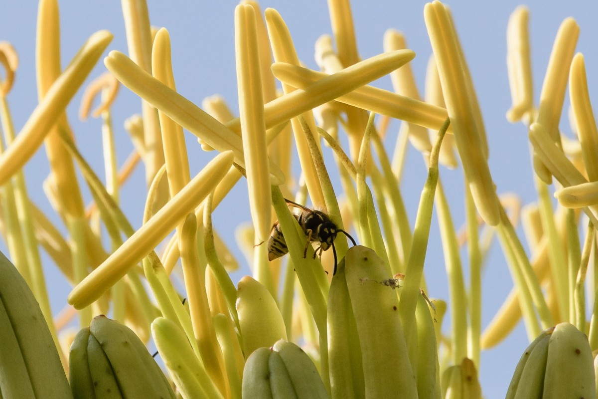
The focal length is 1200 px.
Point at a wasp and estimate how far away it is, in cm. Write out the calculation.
Pixel: (310, 229)
Edges: (269, 237), (347, 233)
Size in the image = sqrt((347 - 269)^2 + (237 - 233)^2) = 78 px
Real size: about 1.3 cm
Depth = focal length * real size / size in the image = 1200 * 1.3 / 78 = 20.0 cm
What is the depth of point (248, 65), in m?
0.188
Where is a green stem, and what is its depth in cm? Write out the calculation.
Pixel: (420, 243)
Edges: (407, 347), (447, 119)
Size in the image = sqrt((447 - 407)^2 + (347 - 119)^2) = 231 px
Real size: about 3.7 cm
Depth = focal length * real size / size in the image = 1200 * 3.7 / 231 = 19.2 cm
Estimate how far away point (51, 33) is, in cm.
22.1
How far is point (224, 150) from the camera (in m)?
0.192
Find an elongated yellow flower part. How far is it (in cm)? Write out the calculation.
Pixel: (253, 136)
Edges: (244, 5), (272, 292)
Size in the image = sqrt((272 - 244)^2 + (292 - 5)^2) = 288 px
Real size: about 4.5 cm
Depth = focal length * real size / size in the image = 1200 * 4.5 / 288 = 18.8 cm
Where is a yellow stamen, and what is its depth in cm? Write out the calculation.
Pixel: (150, 233)
Edges: (74, 305), (232, 155)
Size in the image = sqrt((232 - 74)^2 + (305 - 155)^2) = 218 px
Real size: about 3.3 cm
Depth = focal length * real size / size in the image = 1200 * 3.3 / 218 = 18.2 cm
